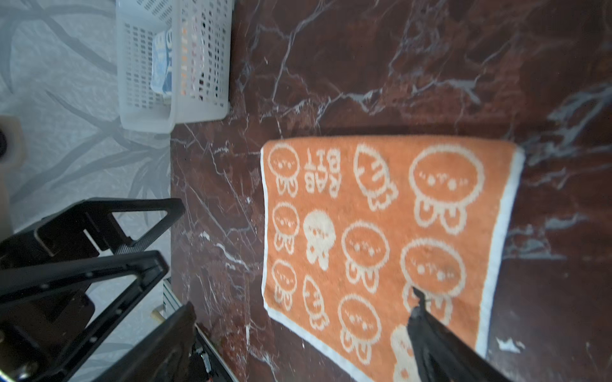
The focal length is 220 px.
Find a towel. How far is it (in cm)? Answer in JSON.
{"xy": [387, 212], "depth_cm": 20.7}
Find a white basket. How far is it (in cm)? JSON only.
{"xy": [198, 20], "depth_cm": 30.0}
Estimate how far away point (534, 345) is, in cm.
15.1
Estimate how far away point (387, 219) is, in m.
0.207
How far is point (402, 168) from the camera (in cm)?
19.0
